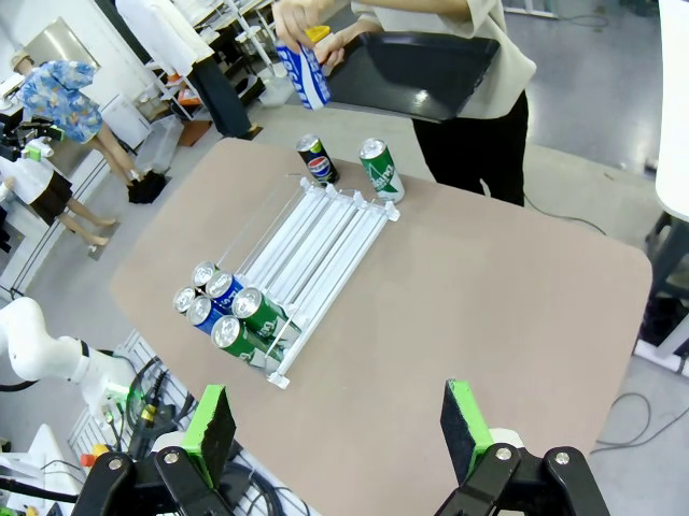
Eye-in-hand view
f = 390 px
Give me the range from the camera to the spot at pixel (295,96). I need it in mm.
It's 2883 mm away.
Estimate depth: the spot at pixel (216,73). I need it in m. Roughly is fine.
Close to 2.33 m.
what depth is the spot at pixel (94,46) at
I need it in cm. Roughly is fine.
That's 308 cm.
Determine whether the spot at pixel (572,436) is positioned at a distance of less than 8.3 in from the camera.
No
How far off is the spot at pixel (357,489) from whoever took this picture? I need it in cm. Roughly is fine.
About 50 cm.
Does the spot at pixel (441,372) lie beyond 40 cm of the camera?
Yes
